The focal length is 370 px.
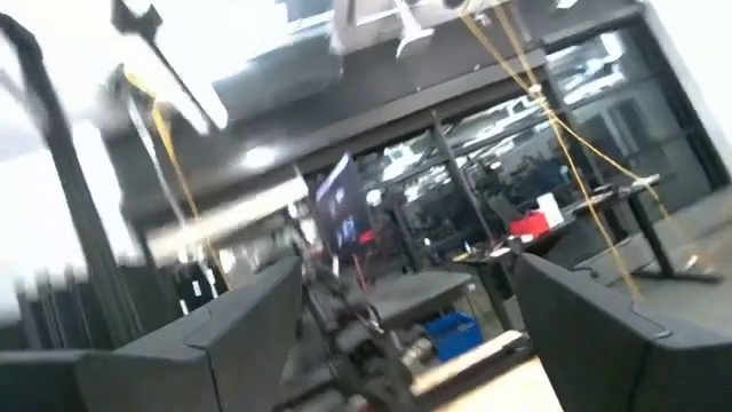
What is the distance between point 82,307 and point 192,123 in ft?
5.52

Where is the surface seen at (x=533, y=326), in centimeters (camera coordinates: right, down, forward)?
(4.1, 3.0, 9.4)

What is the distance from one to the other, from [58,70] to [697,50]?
5.70 meters

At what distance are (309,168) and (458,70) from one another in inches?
68.91

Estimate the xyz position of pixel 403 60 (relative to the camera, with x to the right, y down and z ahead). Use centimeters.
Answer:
(28.7, -139.3, 352.7)

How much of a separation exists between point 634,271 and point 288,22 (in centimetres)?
342.9

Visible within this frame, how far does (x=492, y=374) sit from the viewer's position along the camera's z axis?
29.93 inches

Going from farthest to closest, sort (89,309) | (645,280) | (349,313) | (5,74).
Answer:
1. (645,280)
2. (5,74)
3. (89,309)
4. (349,313)

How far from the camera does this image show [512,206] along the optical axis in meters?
3.59

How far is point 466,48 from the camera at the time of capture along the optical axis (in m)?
3.67

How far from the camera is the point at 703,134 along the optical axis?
4.02 metres

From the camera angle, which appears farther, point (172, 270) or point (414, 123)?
point (414, 123)

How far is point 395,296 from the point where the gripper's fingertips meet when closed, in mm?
1274

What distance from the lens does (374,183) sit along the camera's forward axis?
3591 mm

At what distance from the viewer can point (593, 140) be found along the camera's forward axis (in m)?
3.97

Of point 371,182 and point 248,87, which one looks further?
point 371,182

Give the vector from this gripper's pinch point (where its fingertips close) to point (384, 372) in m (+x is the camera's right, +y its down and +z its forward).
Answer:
(0.006, 0.217, 0.418)

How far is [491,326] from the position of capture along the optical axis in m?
3.13

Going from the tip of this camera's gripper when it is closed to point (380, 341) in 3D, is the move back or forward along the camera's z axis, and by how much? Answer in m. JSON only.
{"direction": "forward", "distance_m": 0.439}

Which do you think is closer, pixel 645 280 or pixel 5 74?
pixel 5 74

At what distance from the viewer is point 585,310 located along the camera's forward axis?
0.07m

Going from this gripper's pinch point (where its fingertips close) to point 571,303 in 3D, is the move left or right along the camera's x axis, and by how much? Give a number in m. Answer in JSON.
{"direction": "right", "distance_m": 0.032}

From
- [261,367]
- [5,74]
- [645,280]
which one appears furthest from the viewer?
[645,280]

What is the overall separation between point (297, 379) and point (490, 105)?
134.01 inches

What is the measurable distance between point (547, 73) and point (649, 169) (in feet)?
5.04

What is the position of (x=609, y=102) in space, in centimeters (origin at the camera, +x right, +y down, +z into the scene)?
(257.7, -114.0, 403.0)

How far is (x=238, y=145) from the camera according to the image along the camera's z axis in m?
3.18
